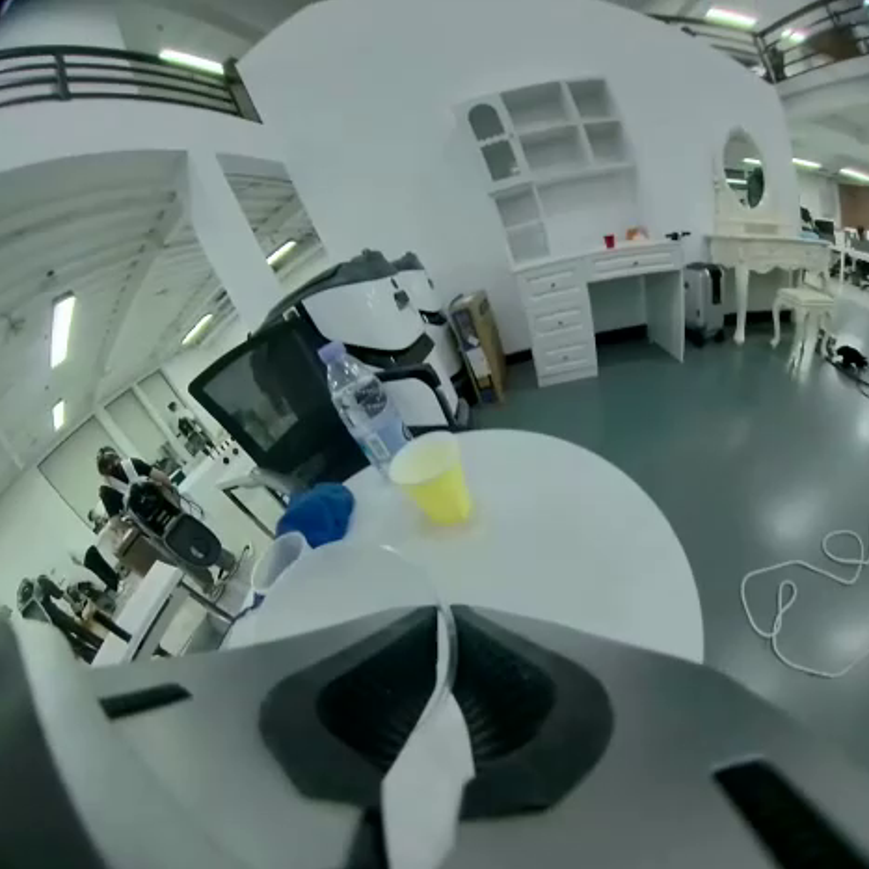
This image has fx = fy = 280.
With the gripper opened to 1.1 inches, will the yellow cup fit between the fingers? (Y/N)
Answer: N
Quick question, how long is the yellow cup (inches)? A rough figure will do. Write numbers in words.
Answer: Four inches
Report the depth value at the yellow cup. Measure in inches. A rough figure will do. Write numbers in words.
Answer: Ten inches
